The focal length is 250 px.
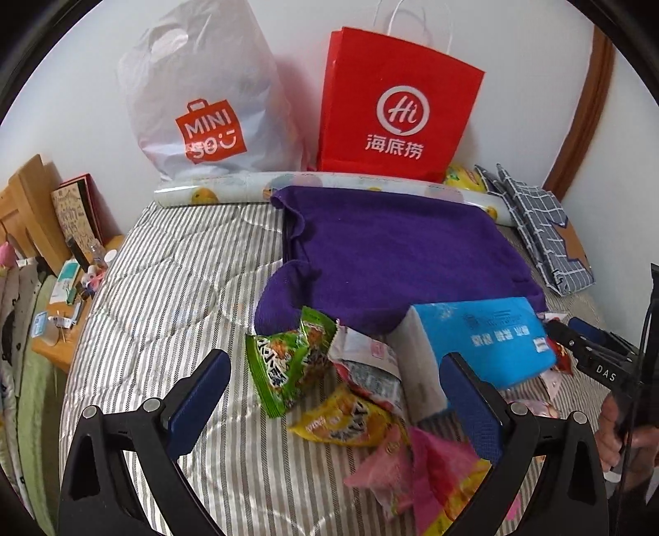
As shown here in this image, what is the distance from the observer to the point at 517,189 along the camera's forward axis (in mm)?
386

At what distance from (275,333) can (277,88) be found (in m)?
0.318

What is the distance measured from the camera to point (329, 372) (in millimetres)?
206

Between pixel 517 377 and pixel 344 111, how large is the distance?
0.391 m

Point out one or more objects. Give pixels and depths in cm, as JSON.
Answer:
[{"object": "striped bed", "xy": [173, 297], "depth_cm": 23.0}, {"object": "green bag", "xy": [288, 363], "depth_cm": 16.6}, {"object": "yellow bag", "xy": [350, 421], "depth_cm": 13.8}]

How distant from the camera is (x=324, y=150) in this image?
0.366 meters

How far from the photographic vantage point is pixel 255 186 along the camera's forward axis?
323mm

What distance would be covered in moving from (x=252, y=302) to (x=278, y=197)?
14.0 cm

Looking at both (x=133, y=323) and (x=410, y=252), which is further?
(x=410, y=252)

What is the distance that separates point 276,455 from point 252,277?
0.588 ft

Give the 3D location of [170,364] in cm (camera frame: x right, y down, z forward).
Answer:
(-14.7, 7.4, 18.4)

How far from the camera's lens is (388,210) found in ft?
1.194

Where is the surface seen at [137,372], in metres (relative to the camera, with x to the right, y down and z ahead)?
(-0.181, 0.084, 0.170)

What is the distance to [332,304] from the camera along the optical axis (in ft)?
0.816

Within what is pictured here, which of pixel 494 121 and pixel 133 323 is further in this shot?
pixel 494 121

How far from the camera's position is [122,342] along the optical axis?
184 mm

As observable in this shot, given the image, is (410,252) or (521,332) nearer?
(521,332)

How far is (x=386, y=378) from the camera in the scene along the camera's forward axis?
172 millimetres
